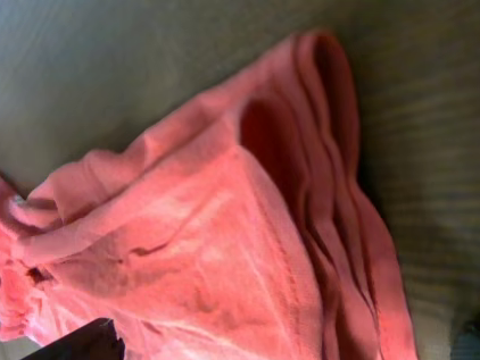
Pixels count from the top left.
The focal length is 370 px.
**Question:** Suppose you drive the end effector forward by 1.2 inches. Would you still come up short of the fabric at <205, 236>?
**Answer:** Yes

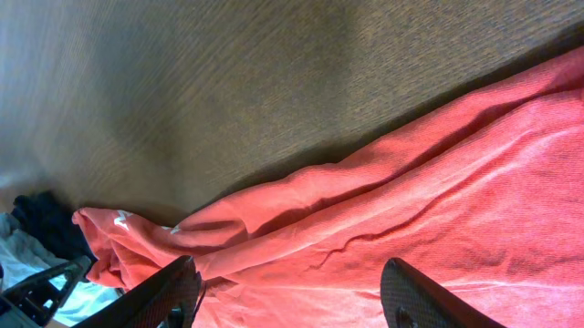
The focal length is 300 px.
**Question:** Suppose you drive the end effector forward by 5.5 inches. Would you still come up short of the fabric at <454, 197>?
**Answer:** No

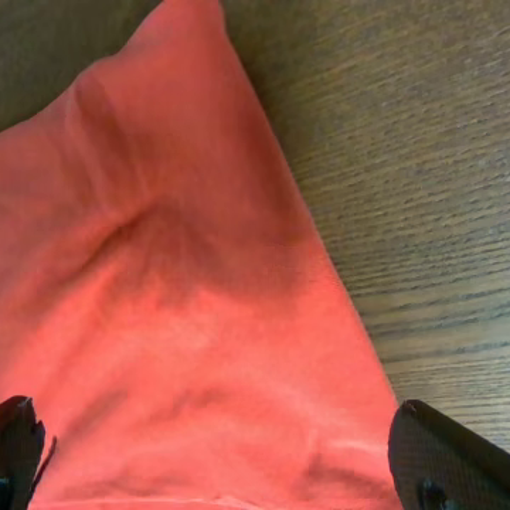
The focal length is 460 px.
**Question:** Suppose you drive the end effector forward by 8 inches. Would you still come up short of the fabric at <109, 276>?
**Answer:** No

